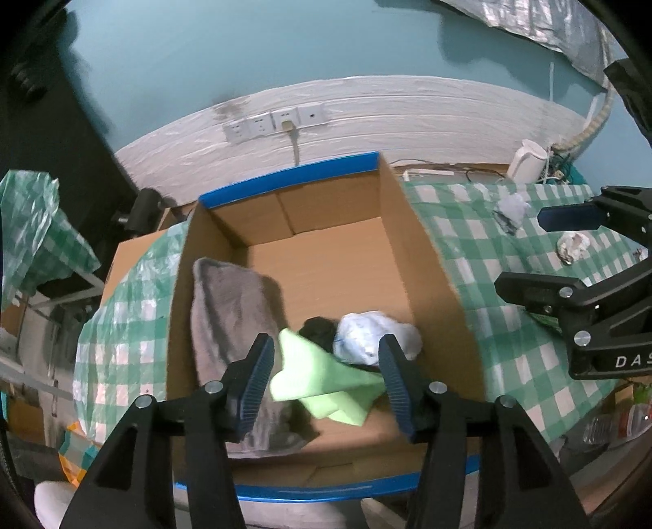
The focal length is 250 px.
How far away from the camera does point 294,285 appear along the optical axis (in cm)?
31.1

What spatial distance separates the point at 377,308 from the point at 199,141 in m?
0.836

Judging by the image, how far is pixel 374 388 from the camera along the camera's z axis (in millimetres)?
207

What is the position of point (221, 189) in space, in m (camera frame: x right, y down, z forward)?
(-0.121, -0.100, 0.263)

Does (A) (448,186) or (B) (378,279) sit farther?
(A) (448,186)

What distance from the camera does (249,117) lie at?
671 millimetres

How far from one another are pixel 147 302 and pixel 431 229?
441mm

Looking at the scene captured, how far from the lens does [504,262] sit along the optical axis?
28.6 cm

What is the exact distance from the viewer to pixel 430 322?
0.213 metres

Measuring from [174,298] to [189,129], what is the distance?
2.536 ft

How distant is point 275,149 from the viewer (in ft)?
2.597

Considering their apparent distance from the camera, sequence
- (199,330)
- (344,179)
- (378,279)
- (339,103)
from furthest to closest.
(339,103) → (378,279) → (344,179) → (199,330)

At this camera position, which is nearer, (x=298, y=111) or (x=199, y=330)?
(x=199, y=330)

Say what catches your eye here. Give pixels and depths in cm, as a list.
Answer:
- open cardboard box (326, 261): 32.2 cm
- grey towel (228, 309): 22.7 cm
- white crumpled cloth (367, 334): 20.0 cm
- light green cloth (318, 379): 19.2 cm

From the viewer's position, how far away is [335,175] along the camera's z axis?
269mm

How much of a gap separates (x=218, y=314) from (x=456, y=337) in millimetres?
204

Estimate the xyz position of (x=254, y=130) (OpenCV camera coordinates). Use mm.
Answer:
(-235, -483, 718)

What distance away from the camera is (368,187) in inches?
11.38
